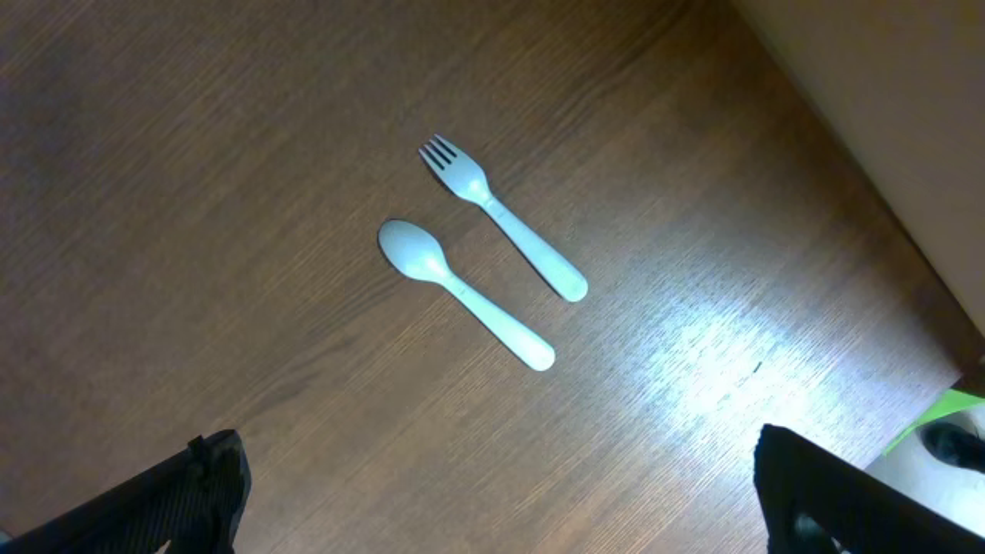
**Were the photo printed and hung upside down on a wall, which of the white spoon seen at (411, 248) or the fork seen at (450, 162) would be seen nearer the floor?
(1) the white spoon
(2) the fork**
(2)

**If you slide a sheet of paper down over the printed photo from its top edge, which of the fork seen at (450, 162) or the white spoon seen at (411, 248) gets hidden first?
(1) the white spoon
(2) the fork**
(2)

